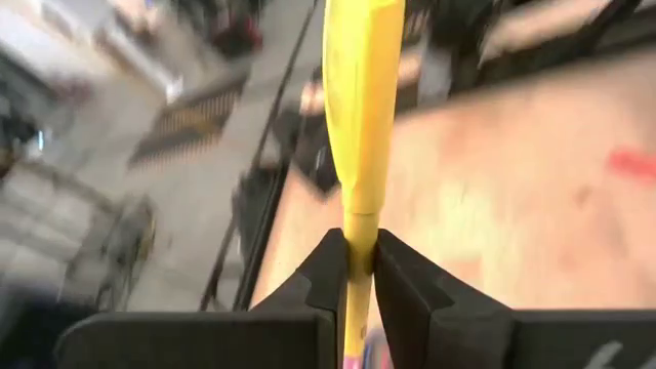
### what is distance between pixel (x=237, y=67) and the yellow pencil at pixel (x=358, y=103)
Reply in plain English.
approx 12.5 feet

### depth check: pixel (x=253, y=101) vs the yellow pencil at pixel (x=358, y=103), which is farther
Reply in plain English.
Pixel (x=253, y=101) is further away.

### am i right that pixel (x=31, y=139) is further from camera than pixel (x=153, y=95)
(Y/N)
N

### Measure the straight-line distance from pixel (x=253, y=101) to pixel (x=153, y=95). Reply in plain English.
About 7.8 feet, straight-line.

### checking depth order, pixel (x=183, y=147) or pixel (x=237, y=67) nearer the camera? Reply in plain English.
Looks like pixel (x=183, y=147).

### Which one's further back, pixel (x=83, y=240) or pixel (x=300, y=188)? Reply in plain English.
pixel (x=83, y=240)

